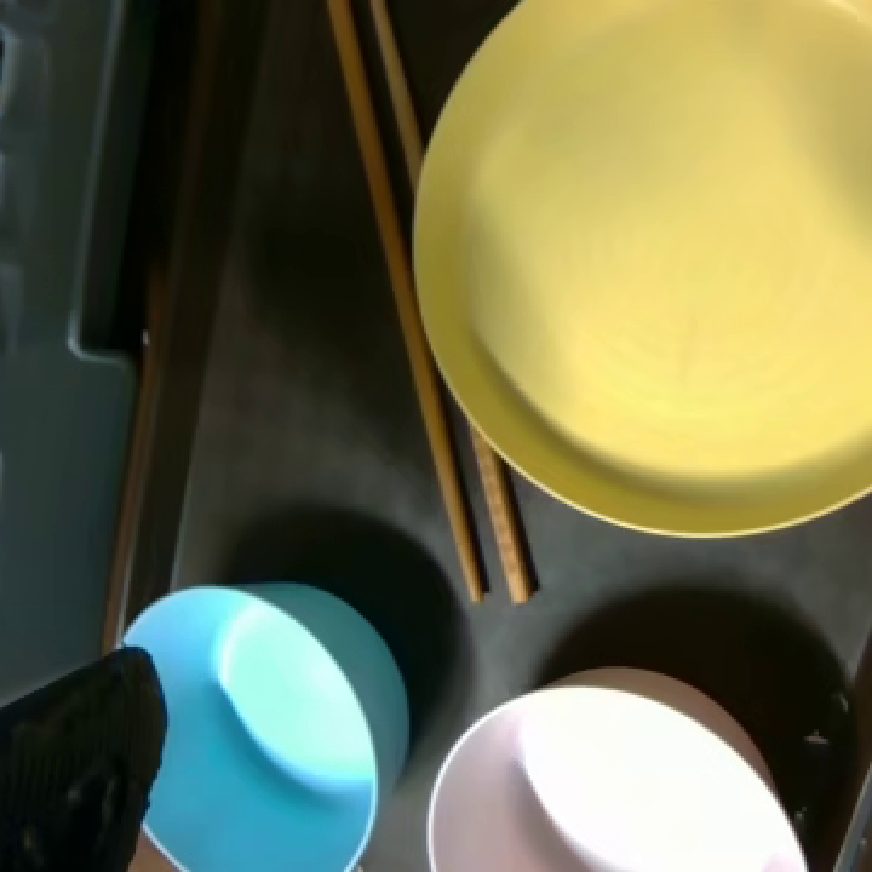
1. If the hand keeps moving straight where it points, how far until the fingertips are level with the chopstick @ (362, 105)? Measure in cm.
About 23.8 centimetres
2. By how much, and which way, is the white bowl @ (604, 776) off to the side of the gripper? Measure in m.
0.022 metres to the right
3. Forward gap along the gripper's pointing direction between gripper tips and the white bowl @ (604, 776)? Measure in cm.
About 12.9 centimetres
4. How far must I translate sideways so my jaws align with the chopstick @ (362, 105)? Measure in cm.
6.7 centimetres to the left
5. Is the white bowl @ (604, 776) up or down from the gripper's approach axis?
Down
